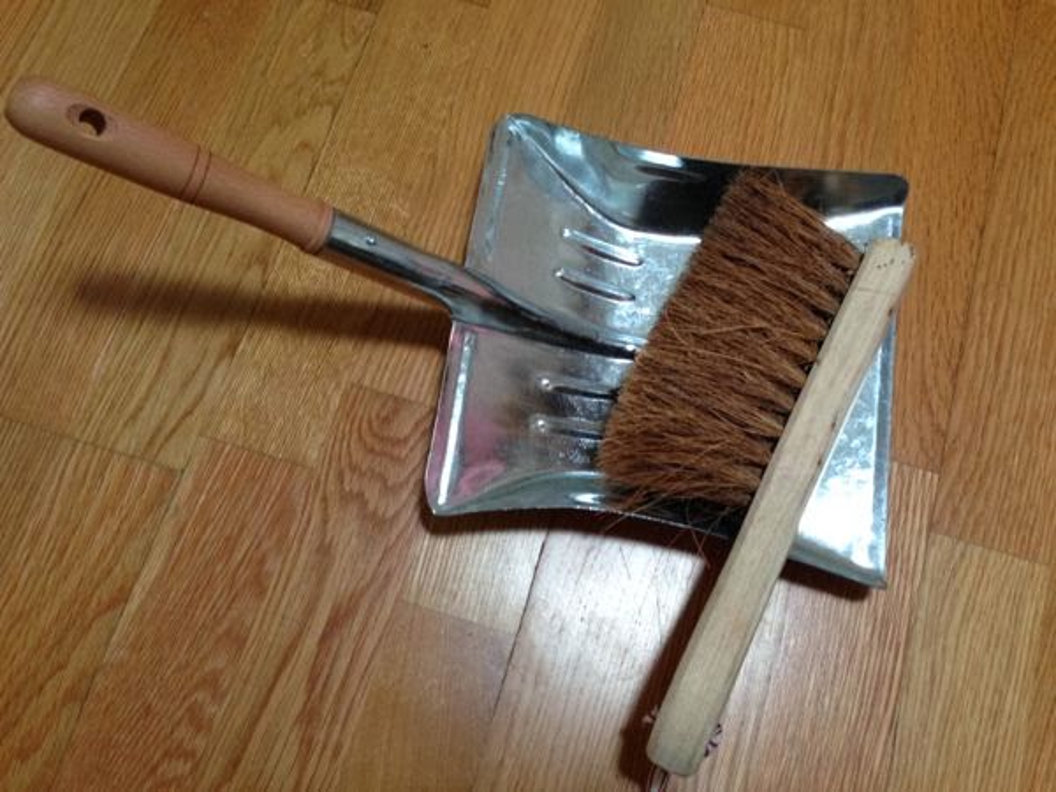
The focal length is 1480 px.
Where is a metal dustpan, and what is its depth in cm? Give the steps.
Pixel: (620, 286)
Opposite edges: (469, 250), (887, 469)
Apparent size = √((887 − 469)² + (469 − 250)²) = 472 px
Physical size ≈ 24.5 cm
Distance from the camera = focal length × physical size ÷ apparent size = 1480 × 24.5 ÷ 472 = 76.8 cm
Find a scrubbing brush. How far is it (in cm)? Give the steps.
Pixel: (747, 414)
Opposite edges: (667, 768), (794, 203)
Apparent size = √((794 − 667)² + (768 − 203)²) = 579 px
Physical size ≈ 28.1 cm
Distance from the camera = focal length × physical size ÷ apparent size = 1480 × 28.1 ÷ 579 = 71.8 cm
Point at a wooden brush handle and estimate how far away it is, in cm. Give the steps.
Pixel: (775, 514)
Opposite edges: (664, 768), (891, 240)
Apparent size = √((891 − 664)² + (768 − 240)²) = 575 px
Physical size ≈ 26.2 cm
Distance from the camera = focal length × physical size ÷ apparent size = 1480 × 26.2 ÷ 575 = 67.4 cm
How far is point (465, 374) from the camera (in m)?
0.74
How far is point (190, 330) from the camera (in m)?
0.80
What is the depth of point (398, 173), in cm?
82.7
